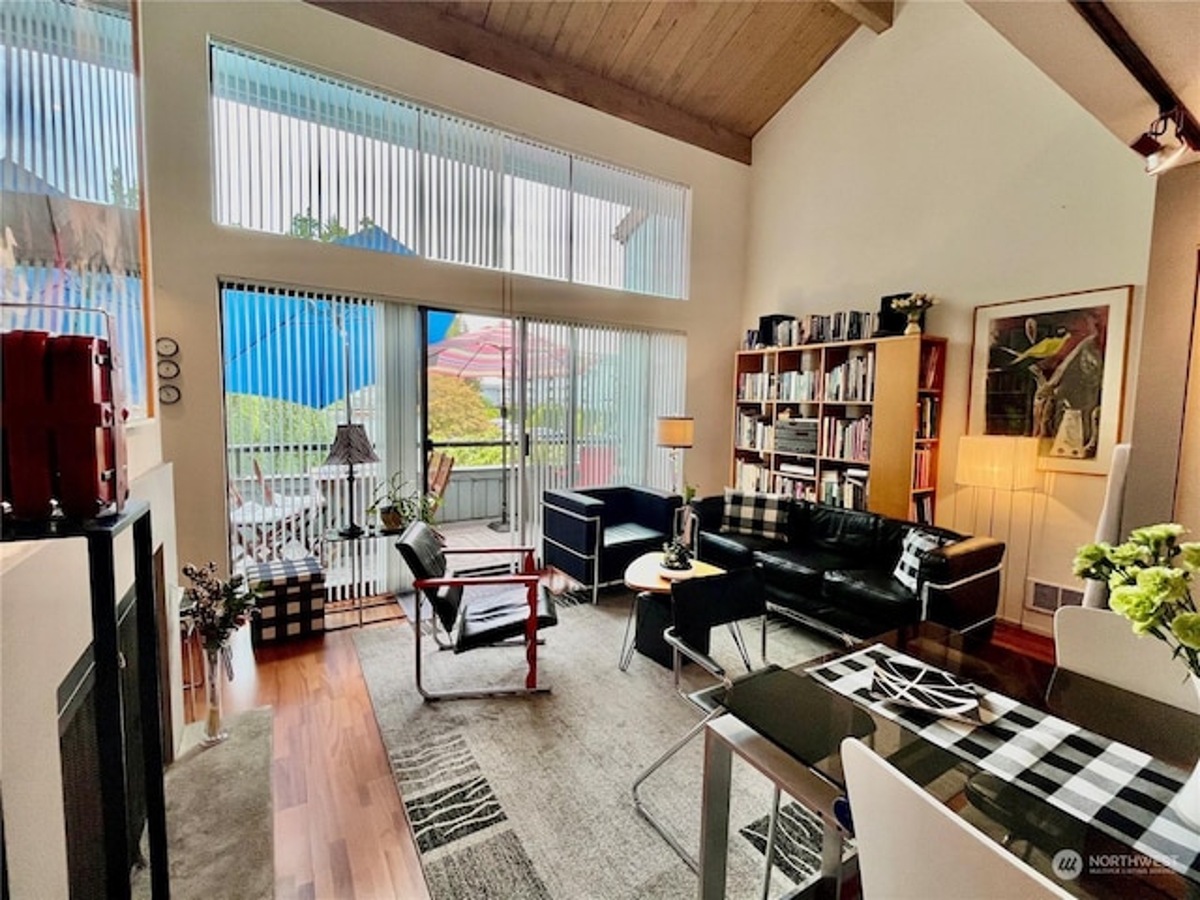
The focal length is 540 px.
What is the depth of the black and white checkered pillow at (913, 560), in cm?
307.0
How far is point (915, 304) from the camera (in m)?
3.932
